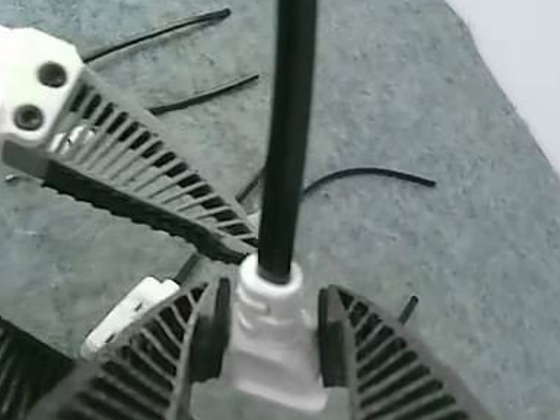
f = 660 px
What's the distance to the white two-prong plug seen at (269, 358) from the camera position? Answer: 12.2 cm.
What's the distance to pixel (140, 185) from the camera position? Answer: 15.3 cm.
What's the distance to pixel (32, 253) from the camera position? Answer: 35.3 cm.
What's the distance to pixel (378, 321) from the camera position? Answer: 11.3 cm.
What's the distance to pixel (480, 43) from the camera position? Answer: 57.4 cm.
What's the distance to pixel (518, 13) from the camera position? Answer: 53.6 cm.
